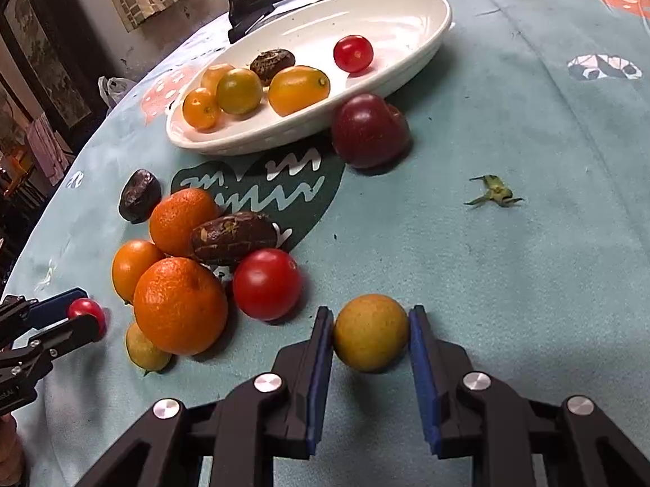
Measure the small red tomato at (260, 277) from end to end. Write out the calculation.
Real size ≈ 2.9 cm
Endpoints: (243, 260), (291, 308)
Size in the image = √((291 − 243)² + (308 − 260)²) = 68 px
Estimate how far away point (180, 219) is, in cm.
17.0
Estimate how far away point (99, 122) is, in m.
1.201
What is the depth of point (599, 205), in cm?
12.6
